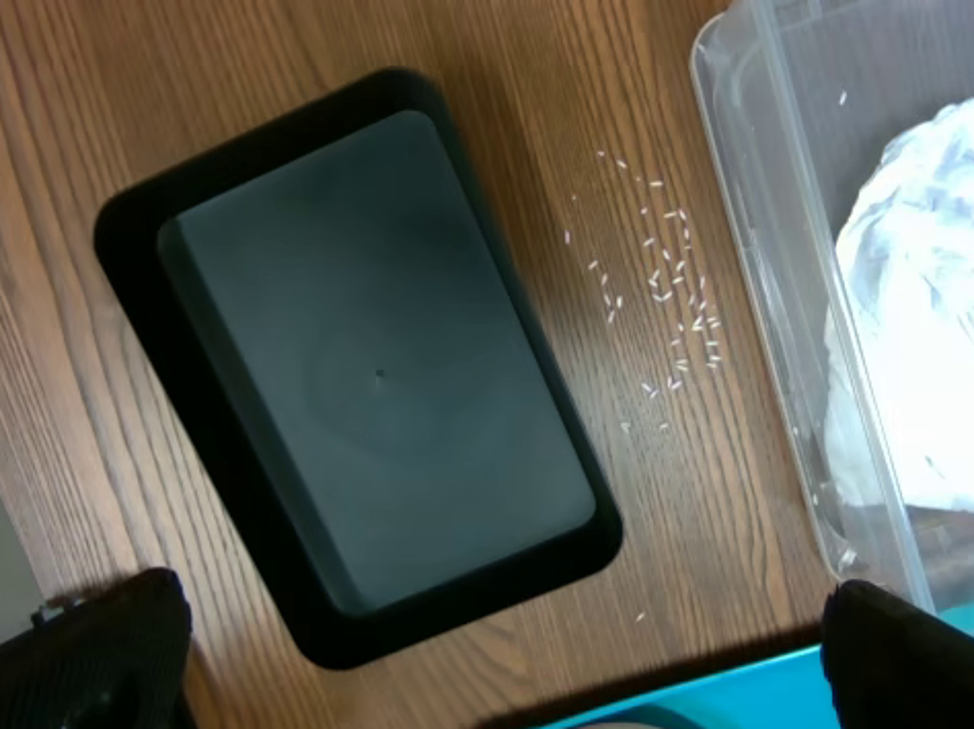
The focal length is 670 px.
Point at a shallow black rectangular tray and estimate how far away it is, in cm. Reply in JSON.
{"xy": [354, 623], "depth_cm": 39.2}
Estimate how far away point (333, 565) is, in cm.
38.9
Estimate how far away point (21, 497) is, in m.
0.39
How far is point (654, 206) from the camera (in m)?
0.36
